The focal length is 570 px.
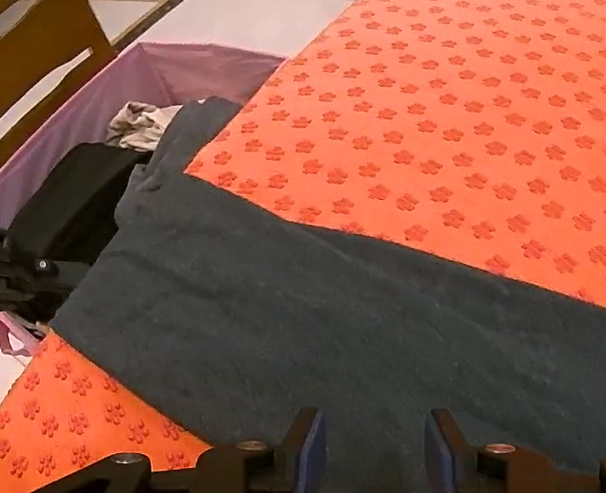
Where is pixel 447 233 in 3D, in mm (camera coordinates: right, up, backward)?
(73, 7, -283)

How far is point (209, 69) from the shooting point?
0.697 meters

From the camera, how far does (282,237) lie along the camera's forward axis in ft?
0.956

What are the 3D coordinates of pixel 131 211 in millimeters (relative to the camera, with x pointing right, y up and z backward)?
(-179, 37, -575)

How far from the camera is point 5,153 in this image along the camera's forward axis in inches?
27.06

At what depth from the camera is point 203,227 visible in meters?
0.311

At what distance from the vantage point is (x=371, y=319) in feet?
0.830

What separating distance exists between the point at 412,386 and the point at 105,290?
18.0 cm

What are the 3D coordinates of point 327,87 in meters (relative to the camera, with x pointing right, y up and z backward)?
(0.015, 0.107, -0.375)

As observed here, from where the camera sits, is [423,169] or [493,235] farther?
[423,169]

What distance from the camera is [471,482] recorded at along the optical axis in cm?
8.7

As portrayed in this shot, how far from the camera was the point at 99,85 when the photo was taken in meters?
0.704

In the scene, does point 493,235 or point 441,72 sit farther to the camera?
point 441,72

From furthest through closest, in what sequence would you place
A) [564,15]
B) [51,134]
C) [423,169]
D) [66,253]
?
[51,134] → [66,253] → [564,15] → [423,169]

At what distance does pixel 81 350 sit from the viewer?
289 mm

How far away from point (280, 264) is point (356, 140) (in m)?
0.102

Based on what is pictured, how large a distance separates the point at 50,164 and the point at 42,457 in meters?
0.510

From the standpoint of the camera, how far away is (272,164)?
1.118 feet

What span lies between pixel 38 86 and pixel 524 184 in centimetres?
67.1

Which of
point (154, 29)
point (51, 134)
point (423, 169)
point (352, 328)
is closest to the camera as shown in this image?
point (352, 328)

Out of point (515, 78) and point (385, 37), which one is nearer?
point (515, 78)

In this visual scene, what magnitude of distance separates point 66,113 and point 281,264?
532 mm

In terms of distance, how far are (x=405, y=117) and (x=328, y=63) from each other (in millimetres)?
85
